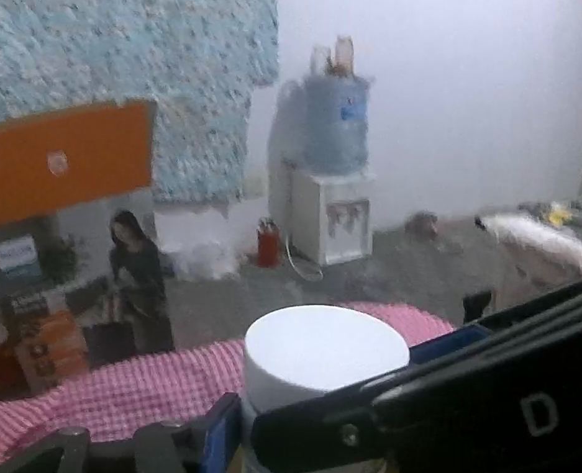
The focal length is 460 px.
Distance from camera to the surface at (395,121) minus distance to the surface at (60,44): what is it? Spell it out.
sixty-one centimetres
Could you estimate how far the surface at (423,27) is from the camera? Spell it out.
one hundred ninety centimetres
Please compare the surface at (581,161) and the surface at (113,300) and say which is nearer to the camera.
the surface at (113,300)
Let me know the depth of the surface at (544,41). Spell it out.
two hundred nineteen centimetres
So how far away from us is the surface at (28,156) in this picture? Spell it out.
eighty-eight centimetres
